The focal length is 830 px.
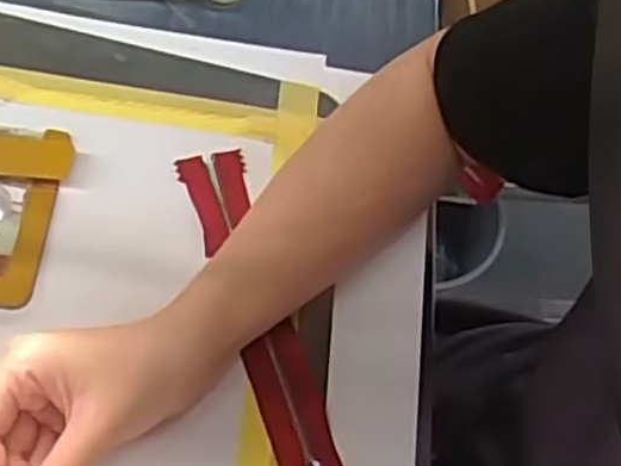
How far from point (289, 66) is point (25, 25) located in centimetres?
16.9

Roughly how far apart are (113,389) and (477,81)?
0.24 metres

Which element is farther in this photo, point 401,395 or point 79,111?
point 79,111

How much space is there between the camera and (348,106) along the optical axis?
45.5 centimetres

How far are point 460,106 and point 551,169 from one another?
5.6 centimetres

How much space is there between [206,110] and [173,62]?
4.2cm

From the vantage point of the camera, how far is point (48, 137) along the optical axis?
0.47 m

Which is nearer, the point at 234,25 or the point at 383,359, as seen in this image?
the point at 383,359

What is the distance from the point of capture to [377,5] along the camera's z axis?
56.9 cm

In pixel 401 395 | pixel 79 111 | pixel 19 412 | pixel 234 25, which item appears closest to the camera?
pixel 19 412

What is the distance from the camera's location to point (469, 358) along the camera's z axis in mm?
584

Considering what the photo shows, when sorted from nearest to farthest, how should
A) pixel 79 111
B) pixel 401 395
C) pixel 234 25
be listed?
pixel 401 395, pixel 79 111, pixel 234 25

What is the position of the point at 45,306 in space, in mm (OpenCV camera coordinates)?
(-139, 39, 421)

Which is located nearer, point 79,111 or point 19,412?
point 19,412

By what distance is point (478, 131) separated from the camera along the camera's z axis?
0.45m

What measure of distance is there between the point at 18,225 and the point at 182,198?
0.09 metres

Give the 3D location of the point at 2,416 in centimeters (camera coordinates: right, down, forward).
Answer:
(-13.0, 7.7, 33.3)

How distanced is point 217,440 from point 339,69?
0.26 meters

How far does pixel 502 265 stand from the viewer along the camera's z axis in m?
1.18

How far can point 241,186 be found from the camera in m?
0.49

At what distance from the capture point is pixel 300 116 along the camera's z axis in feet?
1.68

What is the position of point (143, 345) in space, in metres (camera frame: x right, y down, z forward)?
(-0.075, 0.050, 0.364)

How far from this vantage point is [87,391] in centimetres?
34.1
